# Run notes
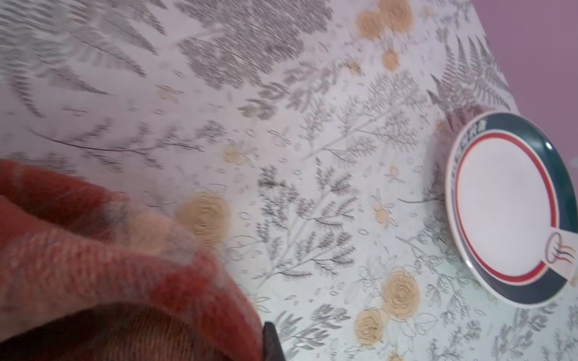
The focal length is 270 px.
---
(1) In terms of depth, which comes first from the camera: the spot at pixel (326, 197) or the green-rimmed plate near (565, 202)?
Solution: spot at pixel (326, 197)
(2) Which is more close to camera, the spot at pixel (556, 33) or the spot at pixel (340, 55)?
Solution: spot at pixel (340, 55)
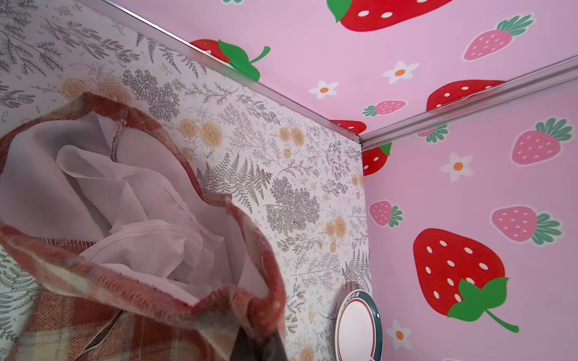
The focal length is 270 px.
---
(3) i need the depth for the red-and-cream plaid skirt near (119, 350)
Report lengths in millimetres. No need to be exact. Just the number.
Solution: 279
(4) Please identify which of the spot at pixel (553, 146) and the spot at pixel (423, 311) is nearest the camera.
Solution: spot at pixel (553, 146)
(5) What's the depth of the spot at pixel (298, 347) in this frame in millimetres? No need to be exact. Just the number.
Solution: 480
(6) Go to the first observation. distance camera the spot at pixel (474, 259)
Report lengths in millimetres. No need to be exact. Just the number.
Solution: 271
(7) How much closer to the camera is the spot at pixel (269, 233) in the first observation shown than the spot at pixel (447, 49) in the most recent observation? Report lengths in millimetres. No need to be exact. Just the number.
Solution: 301
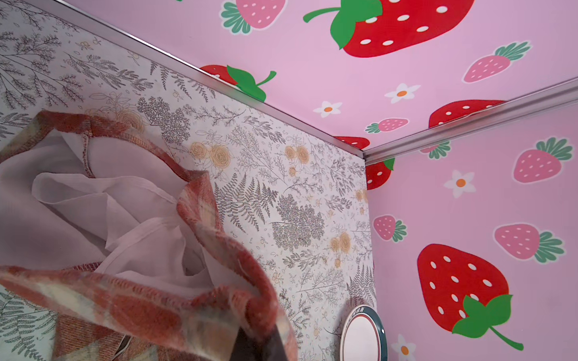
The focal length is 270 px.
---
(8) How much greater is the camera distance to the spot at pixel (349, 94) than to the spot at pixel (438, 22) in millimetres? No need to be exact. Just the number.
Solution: 148
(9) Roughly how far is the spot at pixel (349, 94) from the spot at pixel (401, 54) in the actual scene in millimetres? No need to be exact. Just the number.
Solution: 119
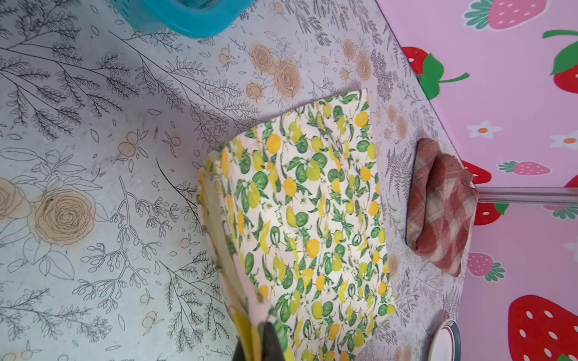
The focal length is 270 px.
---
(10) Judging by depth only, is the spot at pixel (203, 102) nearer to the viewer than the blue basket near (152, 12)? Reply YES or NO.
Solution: NO.
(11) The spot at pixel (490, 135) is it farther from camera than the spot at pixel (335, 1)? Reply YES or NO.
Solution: YES.
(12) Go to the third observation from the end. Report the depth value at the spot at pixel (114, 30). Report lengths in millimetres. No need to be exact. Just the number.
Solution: 346
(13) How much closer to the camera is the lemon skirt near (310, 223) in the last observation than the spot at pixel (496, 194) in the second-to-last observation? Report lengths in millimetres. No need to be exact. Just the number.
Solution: 284
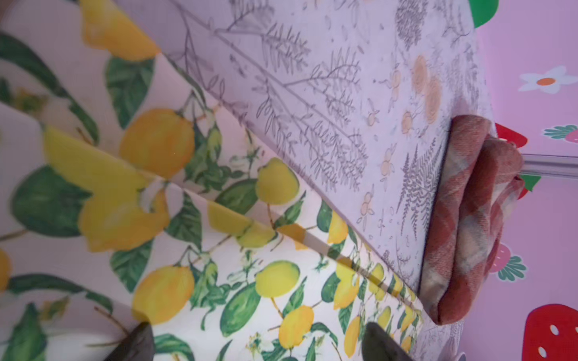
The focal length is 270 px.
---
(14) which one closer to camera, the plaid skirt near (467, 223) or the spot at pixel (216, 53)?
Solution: spot at pixel (216, 53)
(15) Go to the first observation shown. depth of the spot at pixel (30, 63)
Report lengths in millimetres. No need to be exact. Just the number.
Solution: 162
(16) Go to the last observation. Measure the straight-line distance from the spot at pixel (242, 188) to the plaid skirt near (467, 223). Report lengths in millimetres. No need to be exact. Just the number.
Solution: 294
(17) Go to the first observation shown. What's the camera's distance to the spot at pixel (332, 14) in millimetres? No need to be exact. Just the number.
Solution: 264
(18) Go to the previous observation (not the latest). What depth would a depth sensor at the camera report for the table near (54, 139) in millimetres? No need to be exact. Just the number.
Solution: 176
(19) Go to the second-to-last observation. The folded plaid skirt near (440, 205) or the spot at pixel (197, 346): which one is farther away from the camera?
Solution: folded plaid skirt near (440, 205)
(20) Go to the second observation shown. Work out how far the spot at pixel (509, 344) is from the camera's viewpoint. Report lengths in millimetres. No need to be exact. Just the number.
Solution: 547
